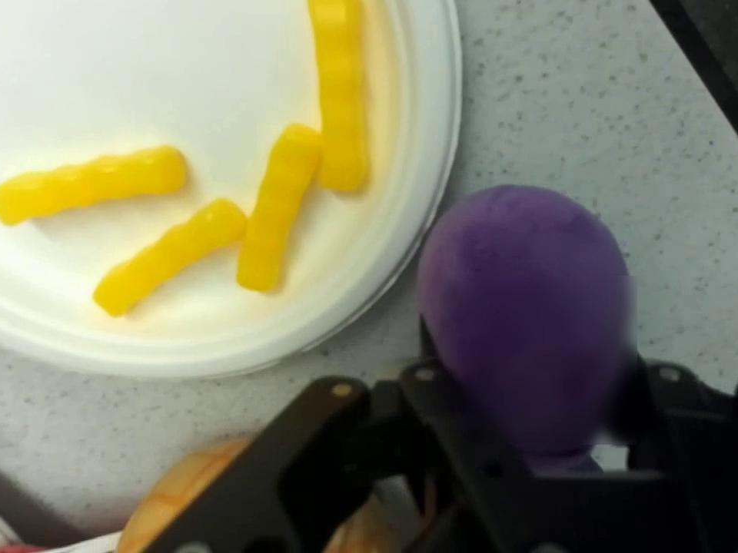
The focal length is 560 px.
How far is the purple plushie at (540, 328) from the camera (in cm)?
14.5
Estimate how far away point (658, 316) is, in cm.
19.7
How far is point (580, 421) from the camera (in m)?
0.14
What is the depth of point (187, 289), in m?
0.18
